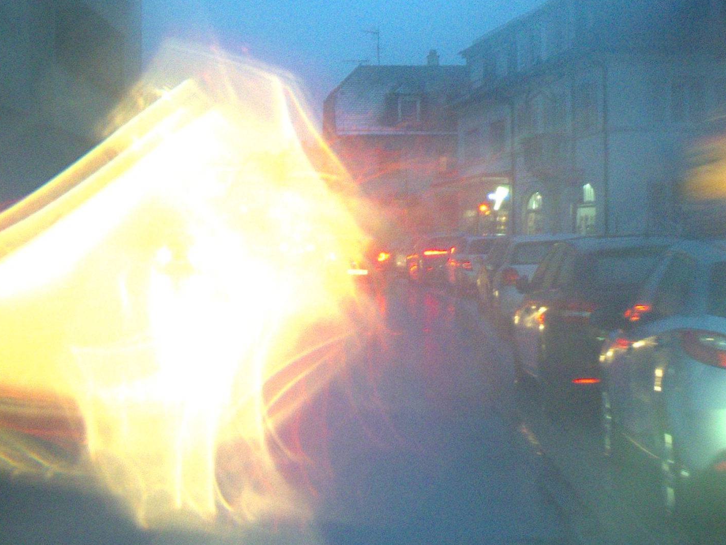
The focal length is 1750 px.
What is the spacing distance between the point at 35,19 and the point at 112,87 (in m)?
12.1

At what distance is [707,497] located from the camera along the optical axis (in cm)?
847

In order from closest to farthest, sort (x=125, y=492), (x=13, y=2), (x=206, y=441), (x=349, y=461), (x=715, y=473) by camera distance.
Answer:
(x=715, y=473)
(x=125, y=492)
(x=349, y=461)
(x=206, y=441)
(x=13, y=2)

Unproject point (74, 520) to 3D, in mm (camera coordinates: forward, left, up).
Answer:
(9571, 1574, -1341)

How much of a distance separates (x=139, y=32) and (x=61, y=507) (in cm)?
4291

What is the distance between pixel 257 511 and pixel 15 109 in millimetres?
23133

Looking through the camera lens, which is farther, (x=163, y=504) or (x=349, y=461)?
(x=349, y=461)

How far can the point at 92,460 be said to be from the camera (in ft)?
38.6

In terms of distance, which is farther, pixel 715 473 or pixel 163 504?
pixel 163 504

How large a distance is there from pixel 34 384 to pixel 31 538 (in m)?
18.7

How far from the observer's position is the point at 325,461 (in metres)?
11.9

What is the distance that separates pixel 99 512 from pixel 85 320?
58.9ft

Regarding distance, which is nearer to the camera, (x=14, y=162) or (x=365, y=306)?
(x=14, y=162)

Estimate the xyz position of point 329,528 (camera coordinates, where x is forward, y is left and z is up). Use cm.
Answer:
(915, 18, -133)

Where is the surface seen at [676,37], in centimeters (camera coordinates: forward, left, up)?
(5708, -1019, 760)

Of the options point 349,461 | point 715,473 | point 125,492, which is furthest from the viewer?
point 349,461

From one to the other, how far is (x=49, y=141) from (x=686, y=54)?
1062 inches

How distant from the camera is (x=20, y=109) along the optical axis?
104 ft

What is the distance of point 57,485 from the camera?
35.2ft

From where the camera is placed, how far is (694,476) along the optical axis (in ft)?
28.9

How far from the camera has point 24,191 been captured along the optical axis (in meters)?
36.3

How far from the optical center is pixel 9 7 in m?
33.4

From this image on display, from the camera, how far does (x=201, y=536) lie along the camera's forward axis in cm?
905
